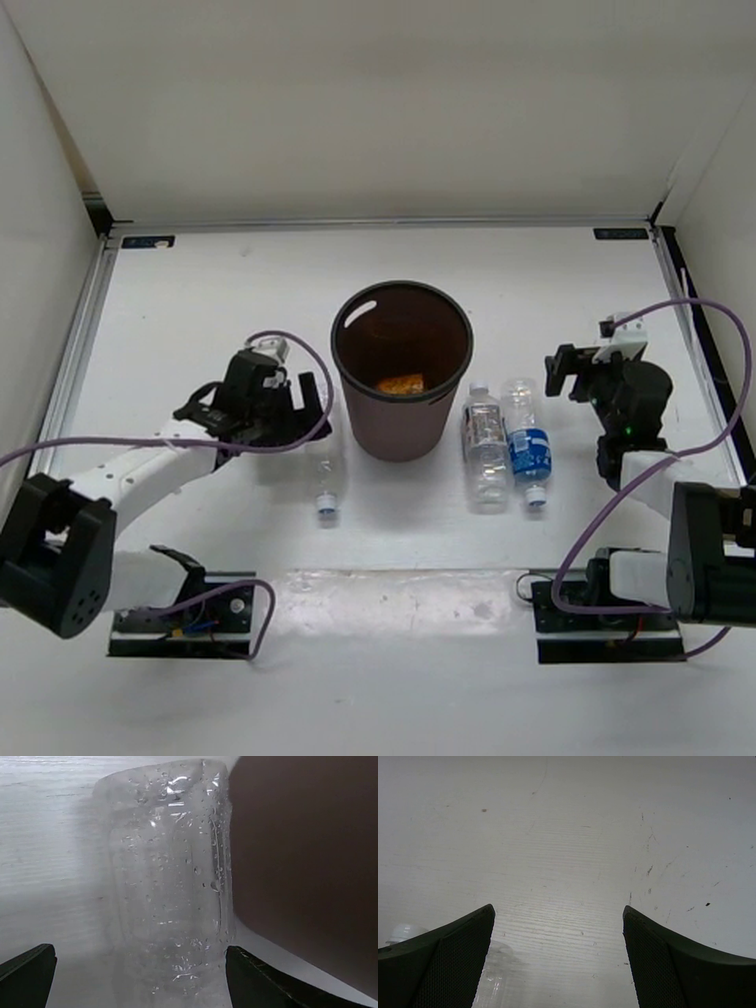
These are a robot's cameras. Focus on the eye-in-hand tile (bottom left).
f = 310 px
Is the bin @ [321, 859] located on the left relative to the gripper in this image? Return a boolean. false
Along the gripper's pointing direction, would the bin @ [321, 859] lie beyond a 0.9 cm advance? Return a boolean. true
